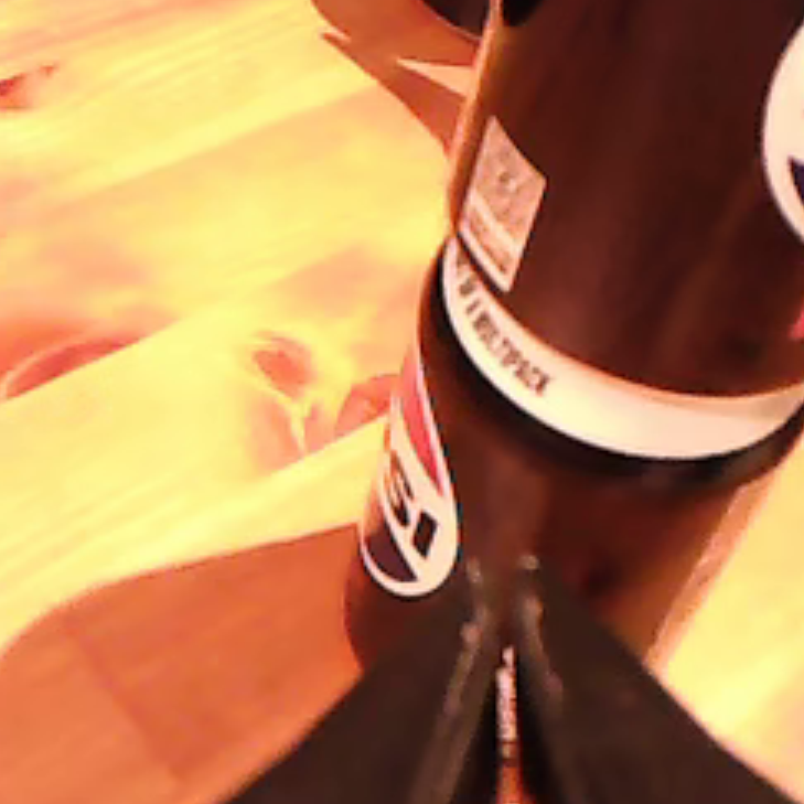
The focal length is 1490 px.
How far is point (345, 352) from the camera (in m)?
0.35
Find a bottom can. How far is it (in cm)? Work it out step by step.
Location: (484, 488)
Opposite edges: (387, 441), (711, 574)
Apparent size = sqrt((711 - 387)**2 + (574 - 441)**2) = 350 px
True size ~ 5.8 cm
Depth = focal length * true size / apparent size = 1490 * 5.8 / 350 = 24.7 cm
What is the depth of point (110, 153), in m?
0.38
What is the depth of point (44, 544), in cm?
30.3
